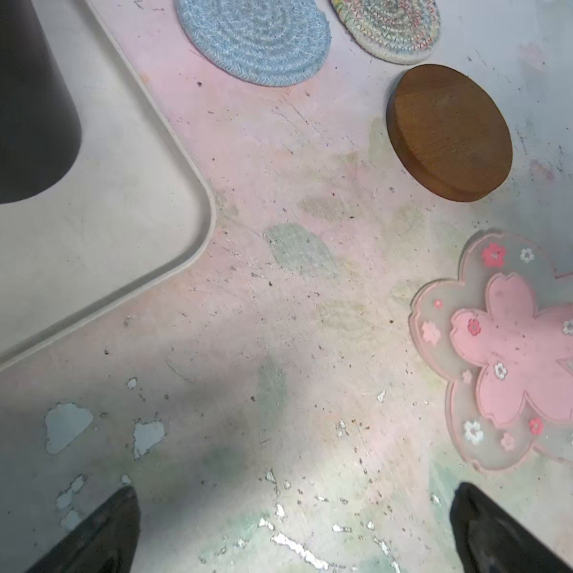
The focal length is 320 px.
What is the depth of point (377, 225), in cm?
22.2
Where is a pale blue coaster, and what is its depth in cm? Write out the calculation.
Pixel: (266, 40)
Edge pixels: (192, 43), (330, 43)
Span in pixels = 330 − 192 = 138 px
True span ≈ 10.0 cm
Distance = focal length × true span / span in pixels = 320 × 10.0 / 138 = 23.2 cm
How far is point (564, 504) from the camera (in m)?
0.213
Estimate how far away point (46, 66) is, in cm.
13.3
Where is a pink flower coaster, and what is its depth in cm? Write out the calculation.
Pixel: (508, 335)
Edge pixels: (514, 235), (529, 450)
Span in pixels = √((529 − 514)² + (450 − 235)²) = 216 px
True span ≈ 14.9 cm
Distance = focal length × true span / span in pixels = 320 × 14.9 / 216 = 22.1 cm
